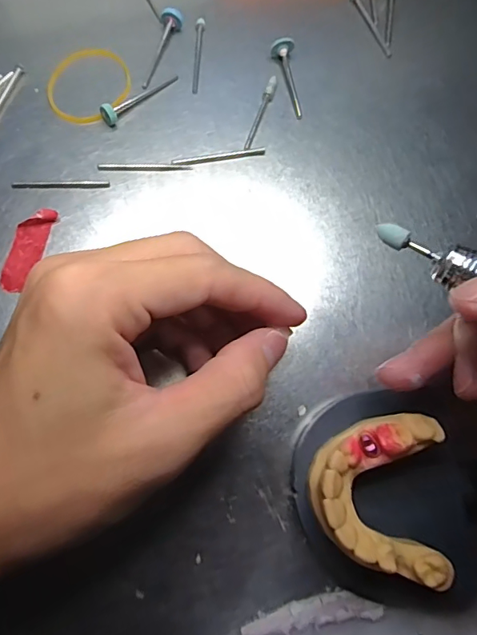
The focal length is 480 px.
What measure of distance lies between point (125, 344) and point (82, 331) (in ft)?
0.042

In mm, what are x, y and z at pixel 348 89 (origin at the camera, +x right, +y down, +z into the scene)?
(55, -115, 239)

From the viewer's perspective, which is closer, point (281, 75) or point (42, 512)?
point (42, 512)

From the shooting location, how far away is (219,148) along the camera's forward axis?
0.719 feet

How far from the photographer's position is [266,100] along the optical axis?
0.750 feet

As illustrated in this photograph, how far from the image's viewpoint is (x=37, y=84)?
219 mm

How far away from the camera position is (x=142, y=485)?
12.7cm

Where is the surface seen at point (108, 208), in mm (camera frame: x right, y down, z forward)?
(-58, -49, 206)

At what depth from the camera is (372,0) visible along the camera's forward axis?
0.845ft

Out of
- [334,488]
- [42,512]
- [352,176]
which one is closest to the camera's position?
[42,512]

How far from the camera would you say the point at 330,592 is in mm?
182

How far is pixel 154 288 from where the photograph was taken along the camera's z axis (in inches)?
5.11

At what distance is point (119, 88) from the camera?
8.65 inches

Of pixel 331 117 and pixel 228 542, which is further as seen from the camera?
pixel 331 117

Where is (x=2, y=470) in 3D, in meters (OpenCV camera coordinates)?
(-0.059, 0.038, 0.117)

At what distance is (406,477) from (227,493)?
0.216 feet

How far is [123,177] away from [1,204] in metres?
0.056

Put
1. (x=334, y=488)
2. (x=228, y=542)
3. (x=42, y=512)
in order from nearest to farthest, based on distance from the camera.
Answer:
(x=42, y=512) → (x=334, y=488) → (x=228, y=542)

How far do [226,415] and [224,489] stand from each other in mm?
61

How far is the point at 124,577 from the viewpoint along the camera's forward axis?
17.4 centimetres

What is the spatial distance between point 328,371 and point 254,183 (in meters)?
0.090

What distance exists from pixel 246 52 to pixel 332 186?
0.282ft

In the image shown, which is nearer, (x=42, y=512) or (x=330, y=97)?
(x=42, y=512)
